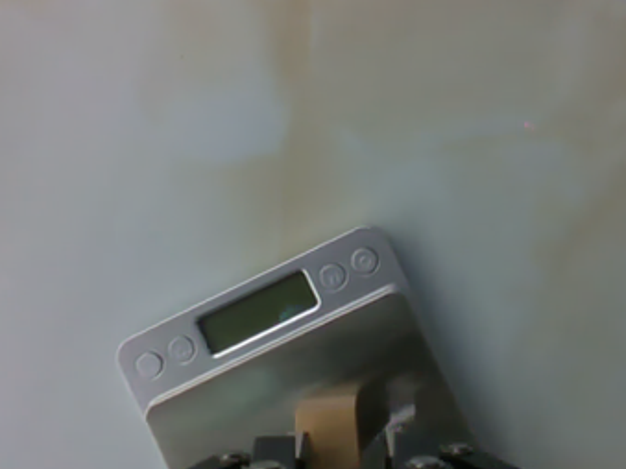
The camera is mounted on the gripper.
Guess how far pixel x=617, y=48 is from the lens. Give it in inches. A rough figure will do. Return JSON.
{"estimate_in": 11}
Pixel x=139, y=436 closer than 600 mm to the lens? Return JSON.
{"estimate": true}
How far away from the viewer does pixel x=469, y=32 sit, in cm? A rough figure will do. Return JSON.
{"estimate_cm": 30}
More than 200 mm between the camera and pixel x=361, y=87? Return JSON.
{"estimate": true}
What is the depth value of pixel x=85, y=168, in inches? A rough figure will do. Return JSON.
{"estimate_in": 12}
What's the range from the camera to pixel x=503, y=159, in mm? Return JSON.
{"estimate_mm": 295}
